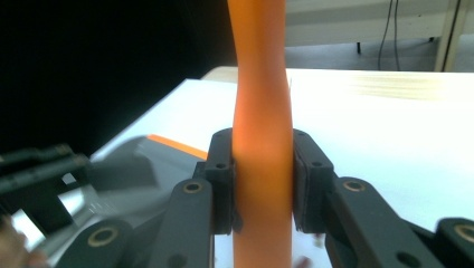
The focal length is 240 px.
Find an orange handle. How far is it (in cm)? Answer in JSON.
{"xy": [262, 133], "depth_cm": 8.2}
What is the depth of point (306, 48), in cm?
203.8
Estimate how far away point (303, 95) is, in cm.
38.6
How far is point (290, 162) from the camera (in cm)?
8.5
